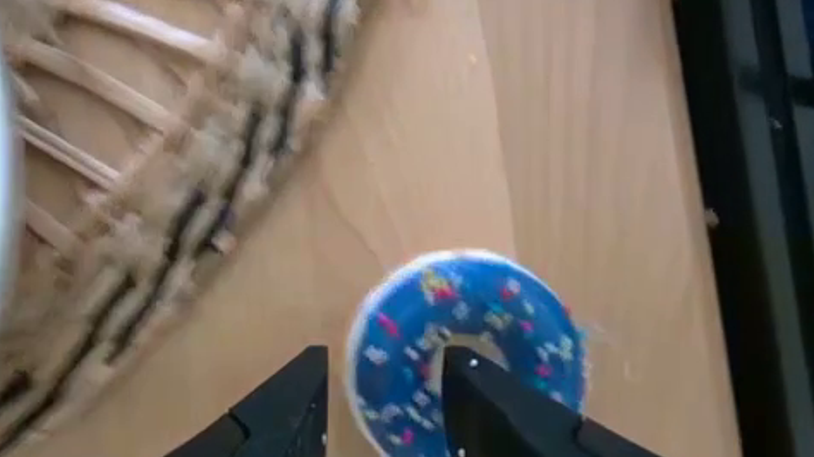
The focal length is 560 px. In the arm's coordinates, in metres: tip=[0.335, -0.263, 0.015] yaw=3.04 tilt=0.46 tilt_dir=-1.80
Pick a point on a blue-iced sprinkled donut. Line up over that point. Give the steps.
Blue-iced sprinkled donut: pixel (492, 349)
Spot straight below the gripper: (384, 374)
Offset right in the picture ~ 0.020 m
Offset up in the picture ~ 0.005 m
Picture right, in the arm's axes = (cos(yaw), sin(yaw)) = (cos(3.04), sin(3.04)) = (-0.995, 0.101)
Picture up, in the arm's axes = (-sin(yaw), cos(yaw)) = (-0.101, -0.995)
Move = offset right * picture right + offset up * picture up = 0.020 * (-0.995, 0.101) + 0.005 * (-0.101, -0.995) = (-0.020, -0.003) m
Goal = tip + move = (0.335, -0.263) + (-0.020, -0.003) = (0.315, -0.266) m
Length of the move = sqrt((-0.020)**2 + (-0.003)**2) = 0.02022 m
Already lined up (within 0.02 m)? 0.02022 >= 0.02, so no
